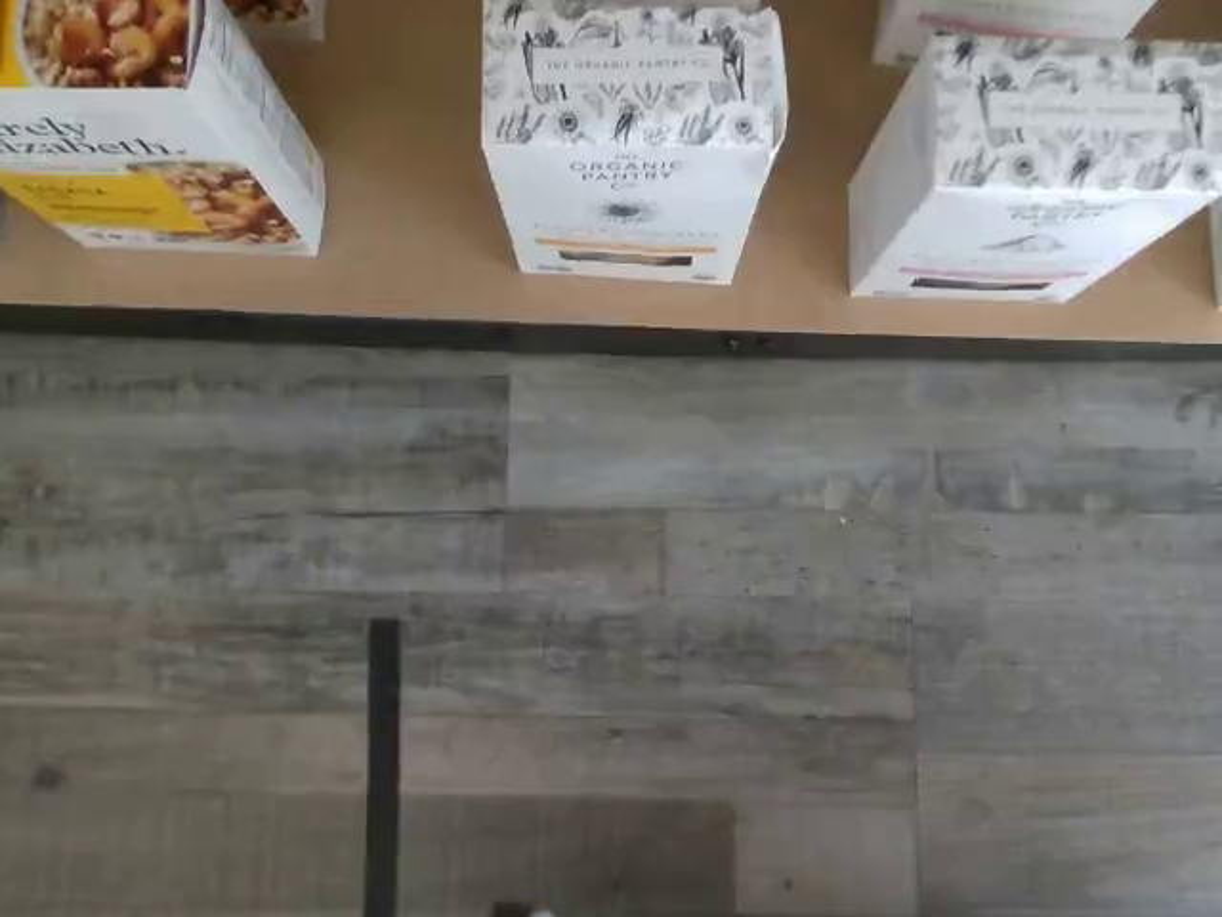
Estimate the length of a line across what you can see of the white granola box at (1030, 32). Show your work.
True span: about 12.8 cm
Edge pixels: (879, 32), (1129, 32)
Span in pixels = 1129 - 879 = 250 px
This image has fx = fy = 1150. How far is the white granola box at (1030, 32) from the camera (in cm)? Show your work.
Depth = focal length * true span / span in pixels = 1150 * 12.8 / 250 = 58.9 cm
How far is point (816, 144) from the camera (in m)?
0.656
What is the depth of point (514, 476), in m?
0.704
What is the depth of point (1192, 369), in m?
0.714
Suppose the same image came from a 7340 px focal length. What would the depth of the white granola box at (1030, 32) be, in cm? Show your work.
Depth = focal length * true span / span in pixels = 7340 * 12.8 / 250 = 375.8 cm
